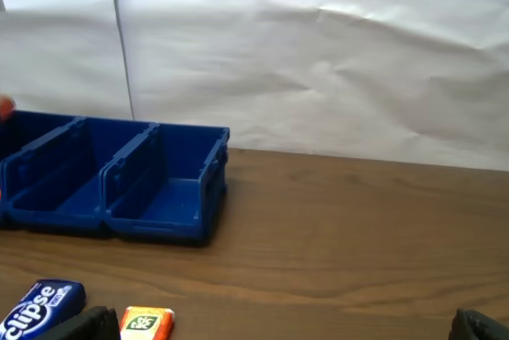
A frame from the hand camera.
Pulling the orange box at <148, 321> to centre it in the picture: is the trailing edge its left or right side?
=> Left
Tapping the blue pack at <53, 302> on its right edge sends it which way, away from the centre or toward the centre of the image?
=> Away from the centre
In photo terms, if a rope tied to the orange box at <148, 321> is pulled leftwards, does the orange box at <148, 321> move toward the centre or away from the centre?
=> Away from the centre
